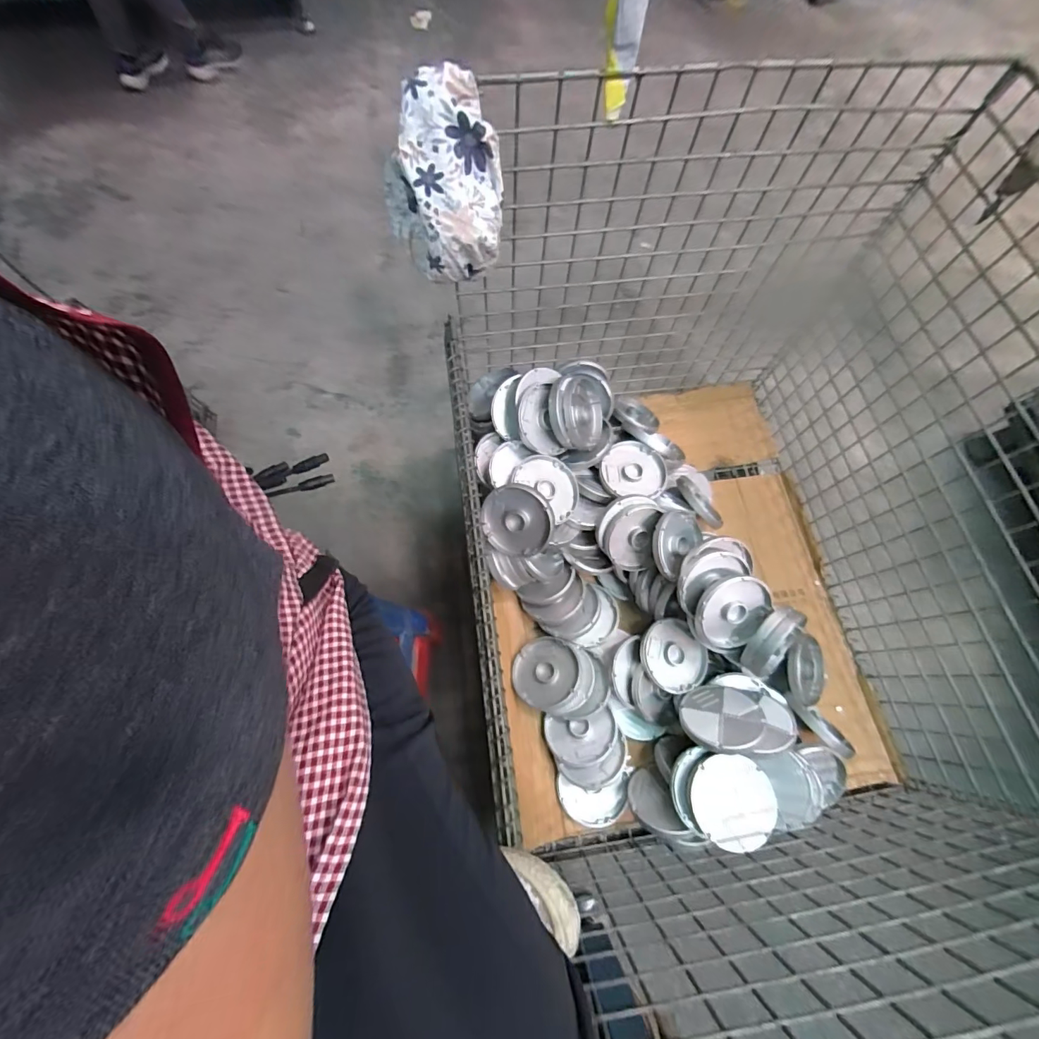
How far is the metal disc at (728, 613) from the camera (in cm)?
81.2
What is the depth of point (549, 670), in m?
0.892
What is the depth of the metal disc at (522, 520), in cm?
82.6
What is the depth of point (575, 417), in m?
0.879
